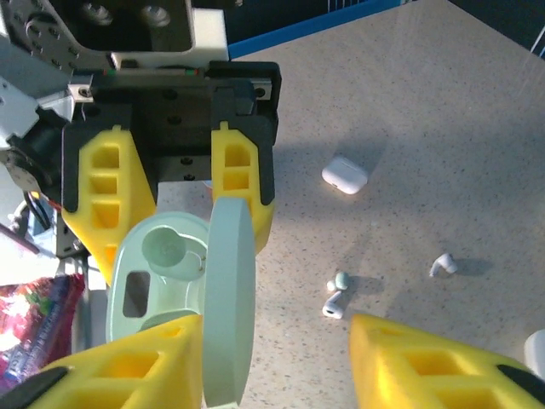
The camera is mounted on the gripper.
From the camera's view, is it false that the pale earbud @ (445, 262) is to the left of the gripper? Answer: yes
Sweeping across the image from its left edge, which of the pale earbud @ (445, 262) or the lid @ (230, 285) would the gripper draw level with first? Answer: the lid
